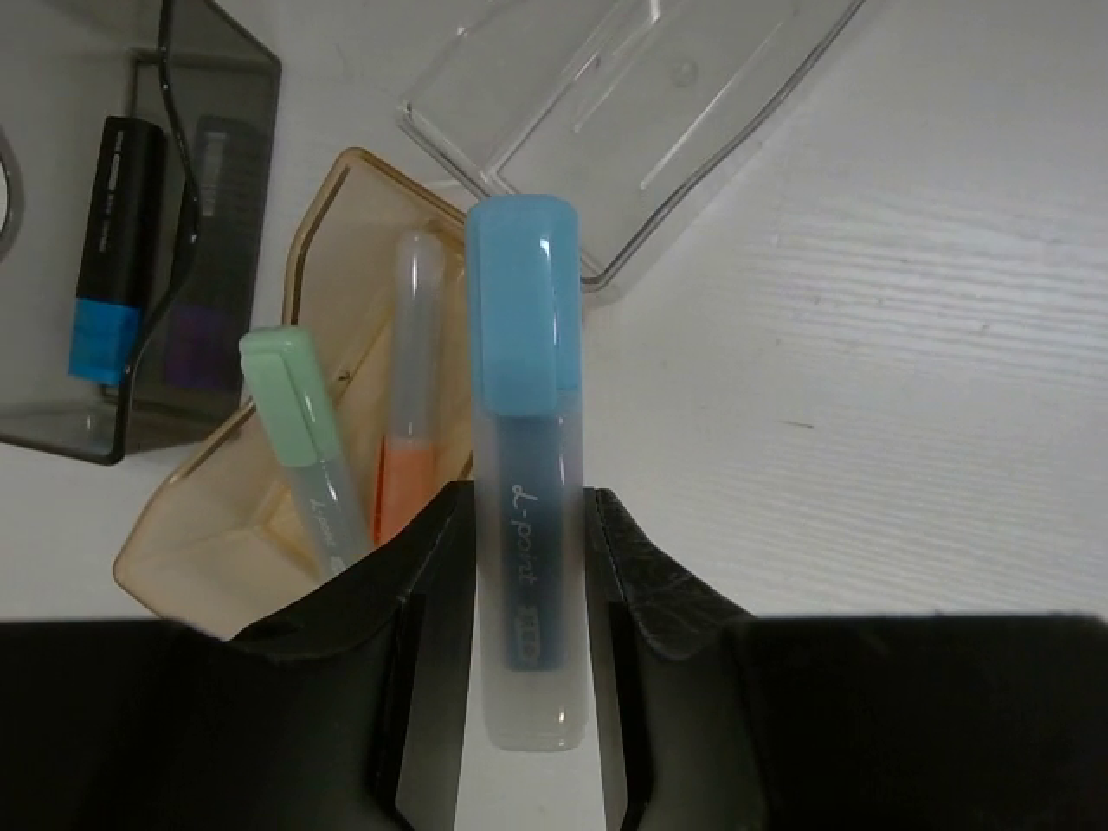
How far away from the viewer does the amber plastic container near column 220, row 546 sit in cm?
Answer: 25.3 cm.
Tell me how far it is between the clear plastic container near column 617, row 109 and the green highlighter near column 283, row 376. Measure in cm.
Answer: 14.9 cm.
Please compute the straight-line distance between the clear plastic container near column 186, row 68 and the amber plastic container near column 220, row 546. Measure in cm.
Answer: 16.4 cm.
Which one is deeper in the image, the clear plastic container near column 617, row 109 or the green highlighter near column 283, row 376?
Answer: The clear plastic container.
